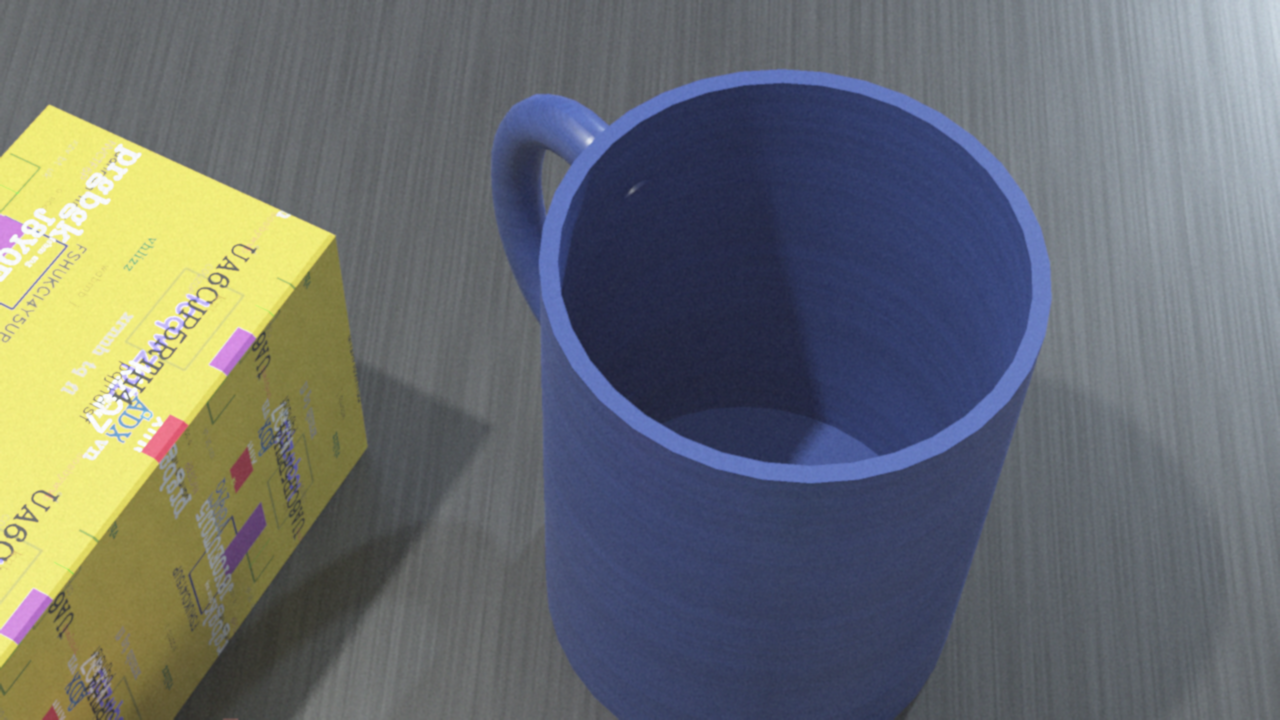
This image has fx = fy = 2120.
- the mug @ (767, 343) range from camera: 0.43 m
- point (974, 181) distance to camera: 0.36 m
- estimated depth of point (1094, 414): 0.45 m
